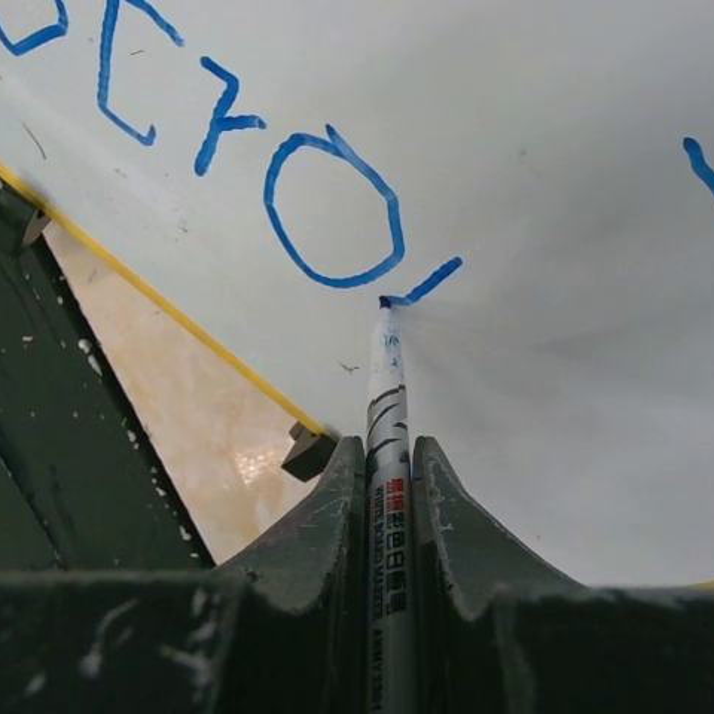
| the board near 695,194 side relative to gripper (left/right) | right |
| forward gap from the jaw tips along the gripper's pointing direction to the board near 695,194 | 28 mm |
